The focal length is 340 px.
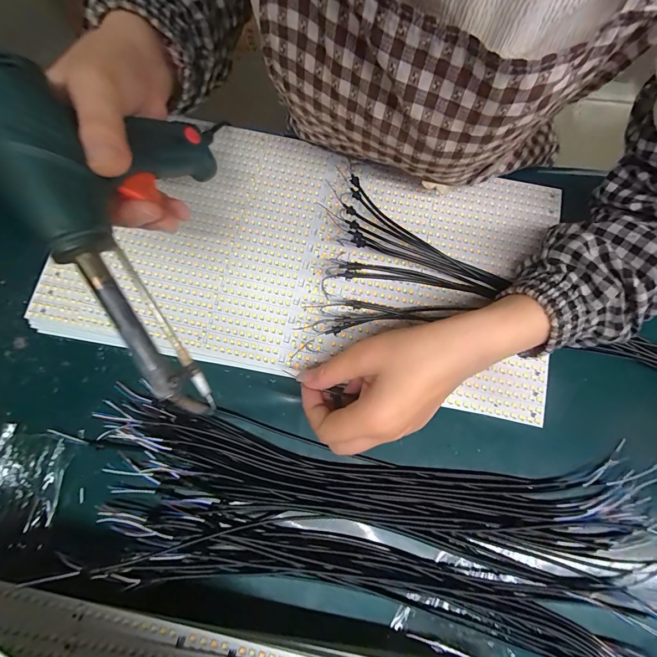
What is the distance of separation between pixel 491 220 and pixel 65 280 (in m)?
0.408

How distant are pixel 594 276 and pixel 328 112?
217mm

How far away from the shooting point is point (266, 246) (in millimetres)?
324

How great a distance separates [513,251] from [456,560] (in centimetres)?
27.6

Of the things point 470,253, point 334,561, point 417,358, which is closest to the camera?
point 417,358

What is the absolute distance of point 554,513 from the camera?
280 millimetres

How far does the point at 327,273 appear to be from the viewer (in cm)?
31.9

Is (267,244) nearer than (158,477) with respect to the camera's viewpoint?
No

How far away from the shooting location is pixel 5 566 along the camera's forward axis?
0.860ft

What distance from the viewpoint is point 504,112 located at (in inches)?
7.59

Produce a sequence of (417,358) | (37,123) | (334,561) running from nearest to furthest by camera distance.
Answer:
(37,123) < (417,358) < (334,561)

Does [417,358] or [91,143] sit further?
[417,358]

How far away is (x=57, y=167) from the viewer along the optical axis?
15.7 cm

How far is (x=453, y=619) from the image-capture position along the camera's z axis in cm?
26.4

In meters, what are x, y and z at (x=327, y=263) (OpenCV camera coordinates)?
(-0.001, -0.062, 0.321)

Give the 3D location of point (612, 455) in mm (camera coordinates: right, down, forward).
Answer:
(249, 111, 297)

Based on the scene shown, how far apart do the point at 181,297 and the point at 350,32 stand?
0.775 feet

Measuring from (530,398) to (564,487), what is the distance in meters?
0.078

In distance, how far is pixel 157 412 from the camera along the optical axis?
300 mm

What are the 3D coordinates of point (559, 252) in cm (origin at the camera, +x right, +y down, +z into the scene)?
(16.5, -5.4, 24.3)

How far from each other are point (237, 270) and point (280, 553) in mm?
246

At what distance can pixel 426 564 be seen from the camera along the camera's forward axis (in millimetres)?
269

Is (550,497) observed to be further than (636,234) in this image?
Yes
